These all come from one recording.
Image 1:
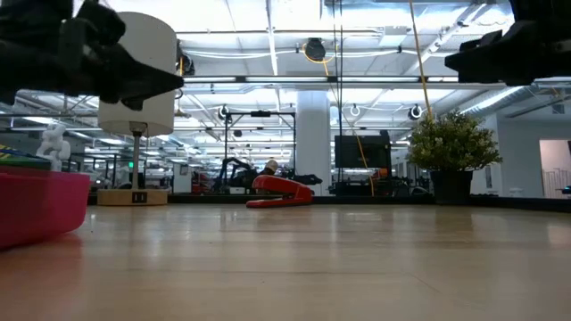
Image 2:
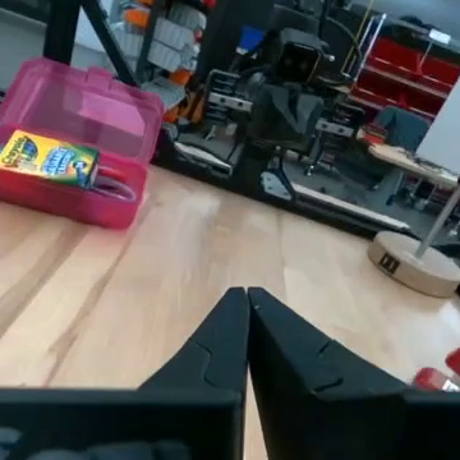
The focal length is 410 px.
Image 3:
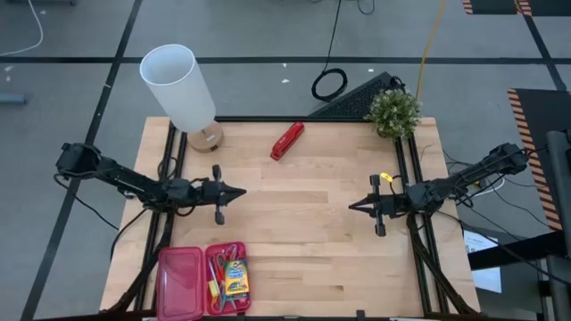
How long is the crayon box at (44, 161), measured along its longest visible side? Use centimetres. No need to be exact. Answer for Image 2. ~11 cm
